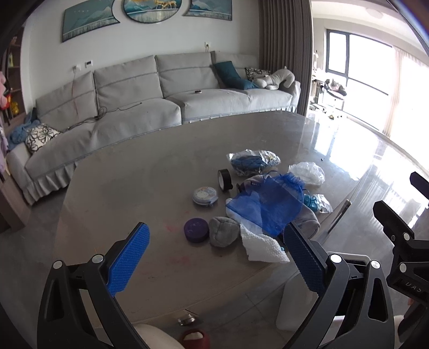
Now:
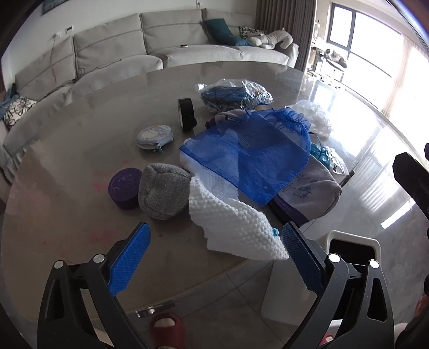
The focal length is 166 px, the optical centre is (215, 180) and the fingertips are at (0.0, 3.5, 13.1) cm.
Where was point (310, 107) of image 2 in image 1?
[306, 167]
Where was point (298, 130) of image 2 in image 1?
[296, 188]
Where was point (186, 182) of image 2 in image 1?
[236, 227]
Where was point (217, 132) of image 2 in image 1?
[246, 193]
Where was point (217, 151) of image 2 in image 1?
[248, 207]
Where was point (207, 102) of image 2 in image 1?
[236, 169]
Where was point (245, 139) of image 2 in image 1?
[263, 196]
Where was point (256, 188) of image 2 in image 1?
[272, 228]
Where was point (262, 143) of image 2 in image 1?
[273, 198]
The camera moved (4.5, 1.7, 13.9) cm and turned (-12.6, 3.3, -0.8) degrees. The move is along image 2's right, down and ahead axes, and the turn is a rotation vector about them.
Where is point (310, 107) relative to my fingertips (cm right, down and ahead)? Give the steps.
In image 1: (306, 167)
Lens distortion: too large to triangulate
Depth ≈ 23.6 cm
Right of the camera ≈ 16.8 cm
Down from the camera ≈ -12.8 cm
Offset = (right, down, depth) − fingertips = (16.8, -12.8, 23.6) − (0.0, 3.5, 13.1) = (16.8, -16.3, 10.5) cm
Would the fingertips close on that exact spot? no
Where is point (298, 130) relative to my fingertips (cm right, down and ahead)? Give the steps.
In image 1: (296, 188)
Lens distortion: too large to triangulate
Depth ≈ 20.4 cm
Right of the camera ≈ 11.7 cm
Down from the camera ≈ -7.0 cm
Offset = (right, down, depth) − fingertips = (11.7, -7.0, 20.4) − (0.0, 3.5, 13.1) = (11.7, -10.5, 7.3) cm
Would the fingertips close on that exact spot? no
